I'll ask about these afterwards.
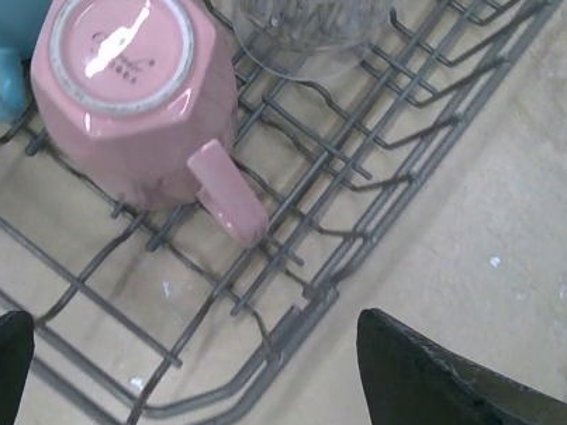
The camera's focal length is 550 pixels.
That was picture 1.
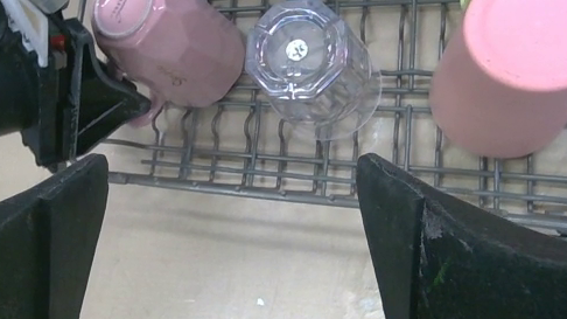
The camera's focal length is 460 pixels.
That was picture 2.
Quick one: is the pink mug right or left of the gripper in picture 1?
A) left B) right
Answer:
A
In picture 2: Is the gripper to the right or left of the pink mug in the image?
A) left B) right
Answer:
B
